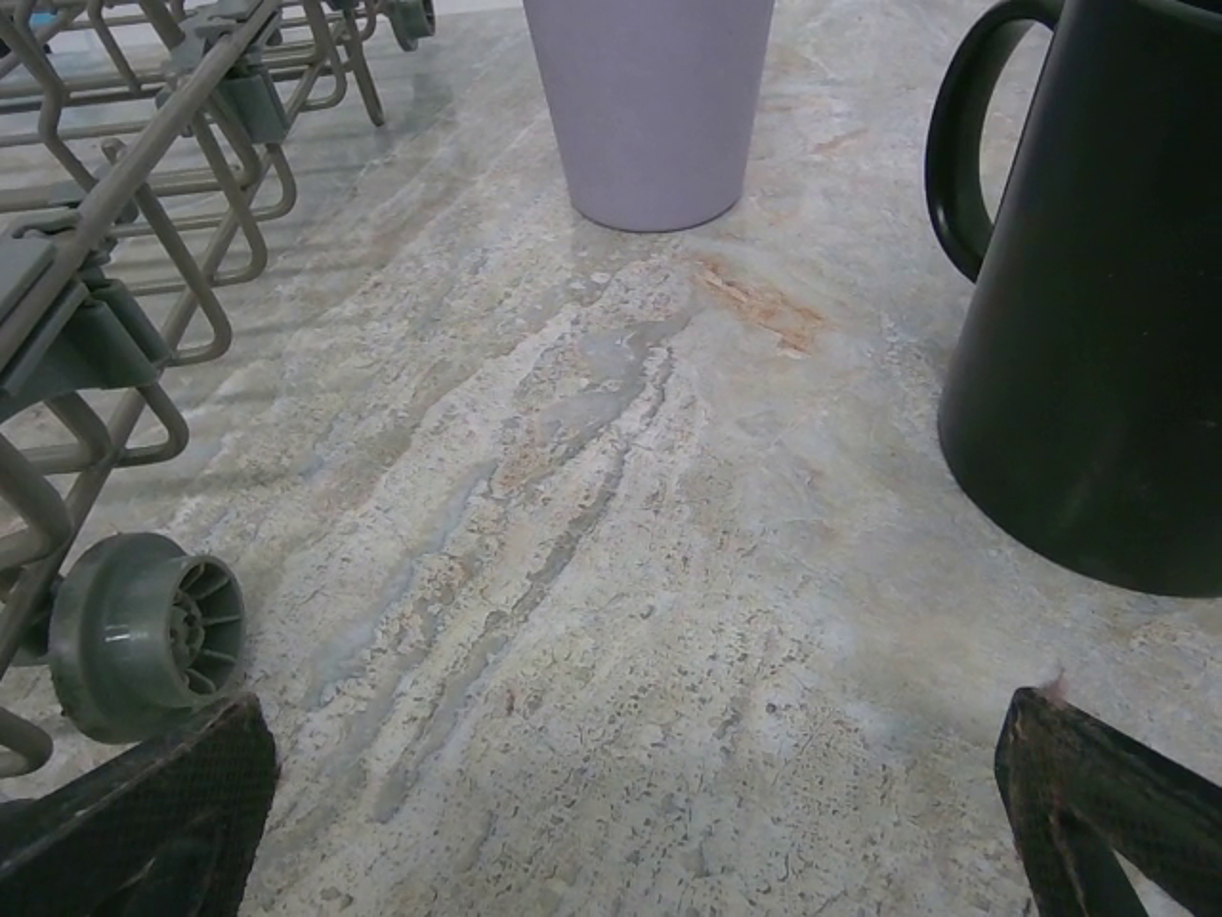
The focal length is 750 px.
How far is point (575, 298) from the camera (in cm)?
22.3
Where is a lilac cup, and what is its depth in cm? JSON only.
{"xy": [650, 106], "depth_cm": 21.0}
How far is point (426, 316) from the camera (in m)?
0.222
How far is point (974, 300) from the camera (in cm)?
15.4
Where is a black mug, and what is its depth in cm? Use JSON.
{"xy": [1098, 306], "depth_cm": 11.8}
